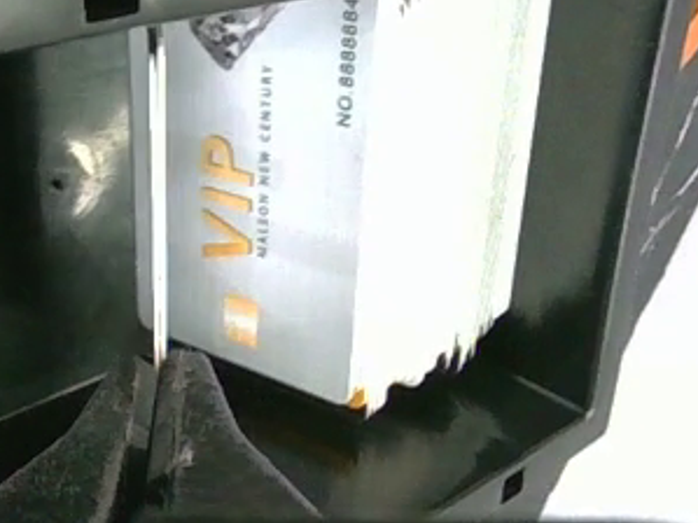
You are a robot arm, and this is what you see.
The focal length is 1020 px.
how far away is point <631, 372> from the camera in this shot
Answer:
0.455 m.
how far away is point <398, 218> from the camera in this shot
Answer:
0.189 m.
how far away is point <115, 416> from the camera in this shot
Answer:
0.111 m.
how far away is point <89, 94> from the camera in this shot
Answer:
0.193 m.
how far away is point <388, 365> from the camera in this shot
Answer:
0.206 m.
